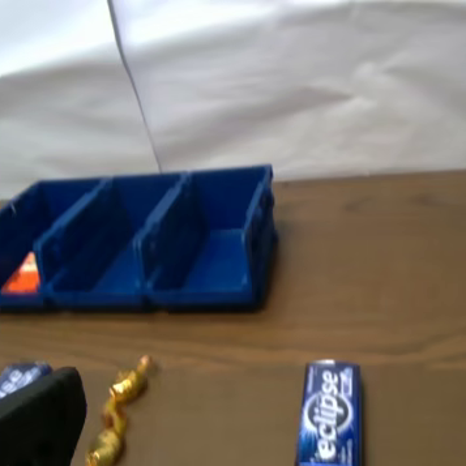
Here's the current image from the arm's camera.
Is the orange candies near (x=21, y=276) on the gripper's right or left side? Left.
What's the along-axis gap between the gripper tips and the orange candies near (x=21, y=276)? 29.2 cm.
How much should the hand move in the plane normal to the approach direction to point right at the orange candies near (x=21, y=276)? Left by 28.6 cm / down by 17.0 cm.
